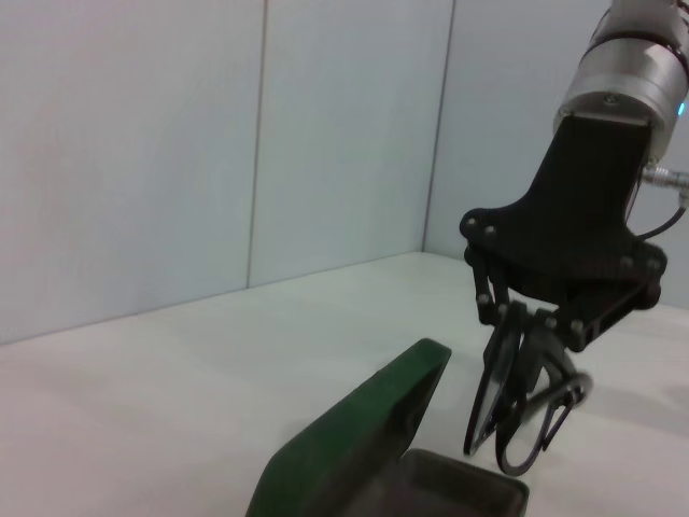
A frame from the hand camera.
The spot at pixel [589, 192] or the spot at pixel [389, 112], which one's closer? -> The spot at pixel [589, 192].
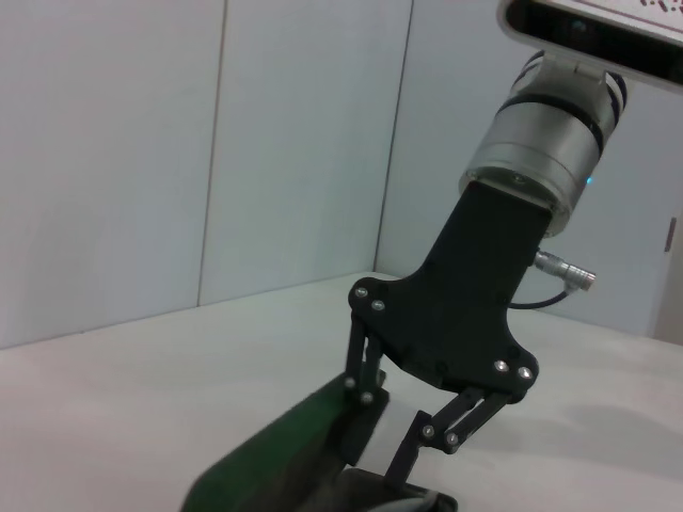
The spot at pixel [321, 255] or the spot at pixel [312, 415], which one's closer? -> The spot at pixel [312, 415].
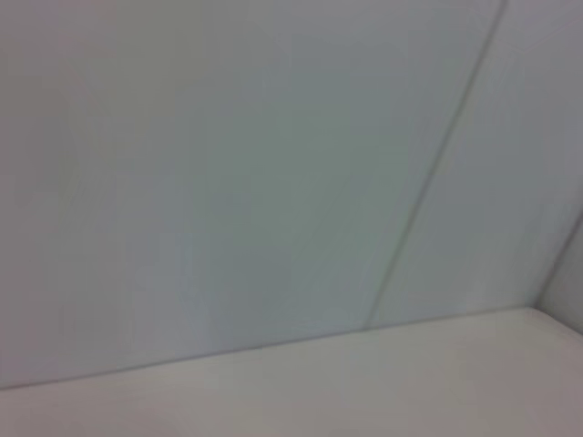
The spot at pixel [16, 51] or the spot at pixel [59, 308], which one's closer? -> The spot at pixel [16, 51].
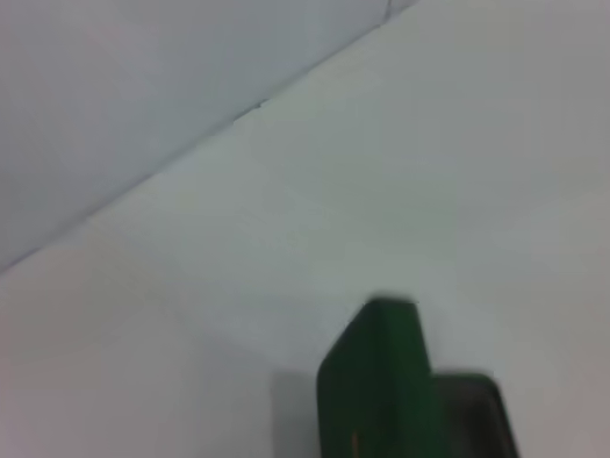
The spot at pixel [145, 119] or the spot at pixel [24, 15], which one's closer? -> The spot at pixel [24, 15].
